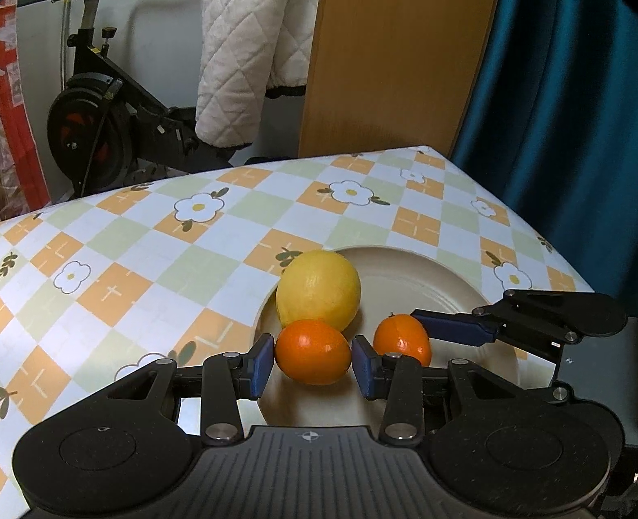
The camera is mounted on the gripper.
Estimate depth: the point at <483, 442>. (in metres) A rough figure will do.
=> 0.05 metres.
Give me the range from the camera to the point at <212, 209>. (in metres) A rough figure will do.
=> 0.31 metres.
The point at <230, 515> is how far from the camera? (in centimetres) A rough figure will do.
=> 4 centimetres.
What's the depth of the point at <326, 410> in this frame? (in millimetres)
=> 175 millimetres.
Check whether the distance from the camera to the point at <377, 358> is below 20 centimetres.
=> Yes.
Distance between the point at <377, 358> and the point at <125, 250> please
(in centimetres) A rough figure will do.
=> 25 centimetres.
